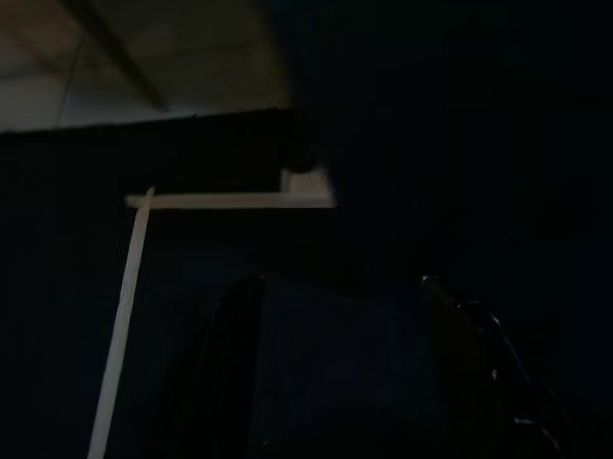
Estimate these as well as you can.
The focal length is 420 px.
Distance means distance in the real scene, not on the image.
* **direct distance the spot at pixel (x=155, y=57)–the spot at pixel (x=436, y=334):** 91.9 cm
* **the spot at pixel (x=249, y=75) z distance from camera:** 79.1 cm
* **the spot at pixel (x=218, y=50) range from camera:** 82.1 cm
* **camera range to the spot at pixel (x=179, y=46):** 85.8 cm
